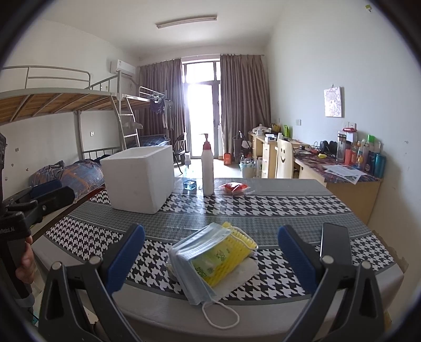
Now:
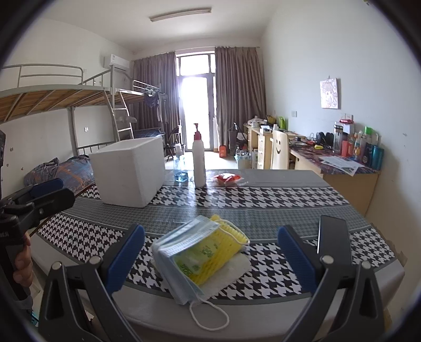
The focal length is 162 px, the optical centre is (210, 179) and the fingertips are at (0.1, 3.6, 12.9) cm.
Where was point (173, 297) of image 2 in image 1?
[187, 298]
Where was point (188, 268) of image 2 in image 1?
[202, 271]
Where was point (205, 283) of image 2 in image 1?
[217, 285]
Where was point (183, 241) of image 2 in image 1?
[199, 246]
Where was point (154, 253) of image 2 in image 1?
[172, 257]
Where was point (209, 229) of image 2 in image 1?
[222, 235]
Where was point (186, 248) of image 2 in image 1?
[202, 252]
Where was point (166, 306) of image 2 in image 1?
[180, 307]
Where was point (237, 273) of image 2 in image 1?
[246, 276]
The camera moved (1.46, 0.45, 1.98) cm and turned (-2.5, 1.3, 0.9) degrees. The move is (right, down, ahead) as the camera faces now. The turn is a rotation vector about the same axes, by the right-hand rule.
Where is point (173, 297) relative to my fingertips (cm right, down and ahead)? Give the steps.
Match in image 1: (187, 298)
Lens distortion: too large to triangulate
Depth by eye ~ 16.5 cm
Right of the camera ~ -4.9 cm
Down from the camera ~ 15.4 cm
From the fingertips = (right, down, depth) - fingertips = (-4.9, 15.4, 16.5) - (0.1, 3.6, 12.9) = (-5.0, 11.8, 3.6) cm
If I closed now, would that point be between the fingertips? no
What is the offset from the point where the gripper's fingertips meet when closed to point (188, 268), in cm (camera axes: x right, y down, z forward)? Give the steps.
Match in image 1: (202, 271)
Lens distortion: too large to triangulate
Depth by eye ~ 17.2 cm
Right of the camera ~ -2.7 cm
Down from the camera ~ 10.8 cm
From the fingertips = (right, down, depth) - fingertips = (-2.7, 10.8, 17.2) - (0.1, 3.6, 12.9) = (-2.8, 7.2, 4.3) cm
If I closed now, would that point be between the fingertips? no
